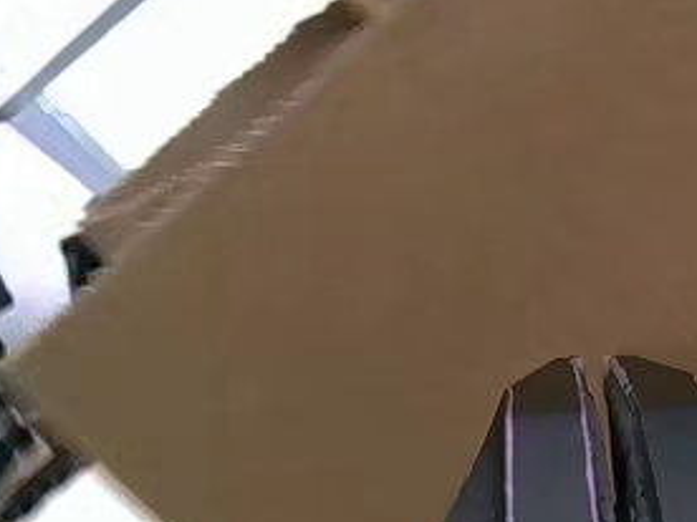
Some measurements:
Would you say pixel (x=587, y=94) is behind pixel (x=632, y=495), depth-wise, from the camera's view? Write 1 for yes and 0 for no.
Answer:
1
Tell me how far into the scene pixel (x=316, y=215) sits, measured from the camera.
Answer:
~10.1 cm.
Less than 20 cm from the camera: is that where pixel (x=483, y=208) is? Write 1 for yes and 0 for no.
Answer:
1
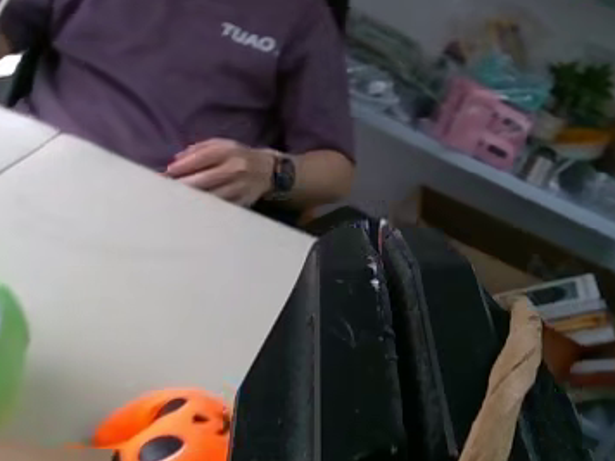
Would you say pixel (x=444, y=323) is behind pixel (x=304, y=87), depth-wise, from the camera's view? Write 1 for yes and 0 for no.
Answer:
0
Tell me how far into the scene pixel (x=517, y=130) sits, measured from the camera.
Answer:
~165.4 cm.
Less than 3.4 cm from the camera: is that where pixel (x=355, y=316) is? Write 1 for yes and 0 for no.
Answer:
0
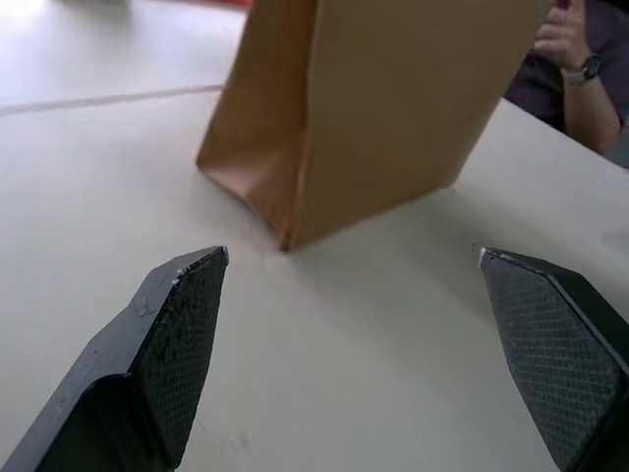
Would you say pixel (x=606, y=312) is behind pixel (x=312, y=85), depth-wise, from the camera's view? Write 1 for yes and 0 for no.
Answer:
0
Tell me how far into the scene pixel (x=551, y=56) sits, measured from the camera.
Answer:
~75.0 cm.
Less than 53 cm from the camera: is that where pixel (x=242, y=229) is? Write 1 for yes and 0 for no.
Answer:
1
